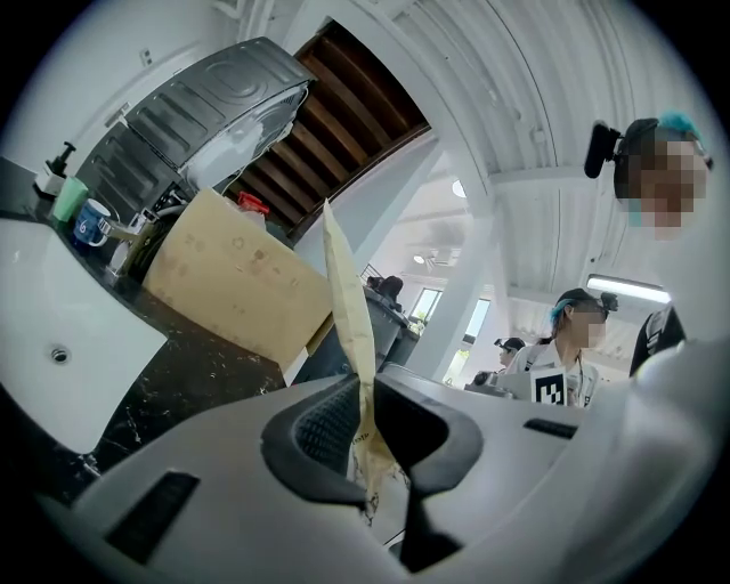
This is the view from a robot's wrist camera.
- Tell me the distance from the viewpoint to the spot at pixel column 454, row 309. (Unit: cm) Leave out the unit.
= 119.2
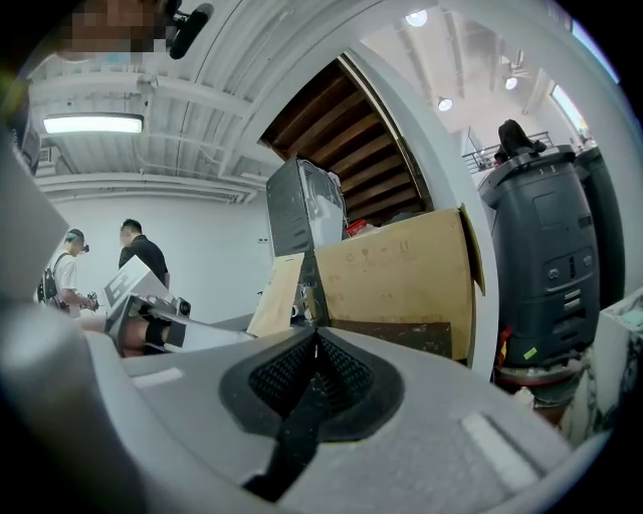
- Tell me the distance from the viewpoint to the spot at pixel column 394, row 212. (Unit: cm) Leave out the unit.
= 219.4
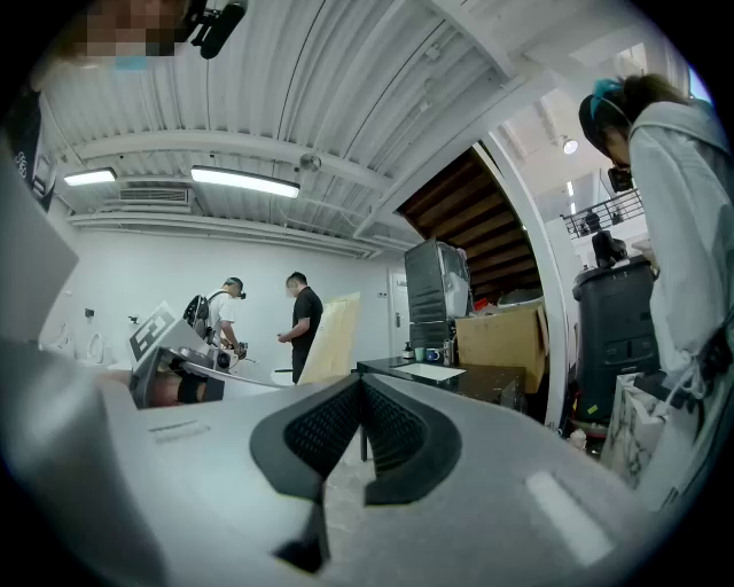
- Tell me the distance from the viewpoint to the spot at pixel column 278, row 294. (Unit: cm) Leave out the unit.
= 259.1
